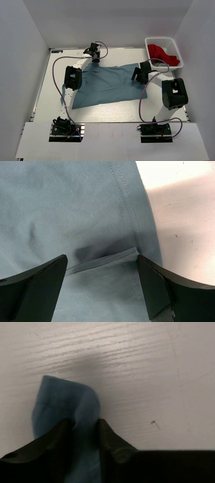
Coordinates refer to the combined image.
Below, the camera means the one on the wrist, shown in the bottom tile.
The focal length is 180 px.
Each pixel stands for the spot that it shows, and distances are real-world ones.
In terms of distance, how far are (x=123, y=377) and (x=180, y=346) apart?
0.05 metres

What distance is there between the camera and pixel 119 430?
0.515 ft

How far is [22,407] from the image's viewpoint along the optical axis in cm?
14.3

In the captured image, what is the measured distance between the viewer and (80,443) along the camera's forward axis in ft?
0.46

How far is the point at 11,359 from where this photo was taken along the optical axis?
5.33 inches

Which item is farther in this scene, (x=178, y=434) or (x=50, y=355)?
(x=178, y=434)

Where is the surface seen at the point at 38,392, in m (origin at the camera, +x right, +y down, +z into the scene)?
(-0.055, -0.008, 0.141)

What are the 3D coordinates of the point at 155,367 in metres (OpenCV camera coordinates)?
(0.038, -0.028, 0.150)

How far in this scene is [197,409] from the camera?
0.16 metres

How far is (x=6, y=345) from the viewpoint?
133 mm

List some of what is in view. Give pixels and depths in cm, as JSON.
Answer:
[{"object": "cloth", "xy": [66, 400], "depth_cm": 13.8}]

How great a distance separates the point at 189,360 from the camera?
0.499 feet

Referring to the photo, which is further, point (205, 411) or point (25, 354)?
point (205, 411)

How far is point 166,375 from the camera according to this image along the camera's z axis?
15.2 centimetres

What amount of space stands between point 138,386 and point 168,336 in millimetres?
45

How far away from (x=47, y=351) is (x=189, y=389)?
11.9cm

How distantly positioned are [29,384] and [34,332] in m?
0.04
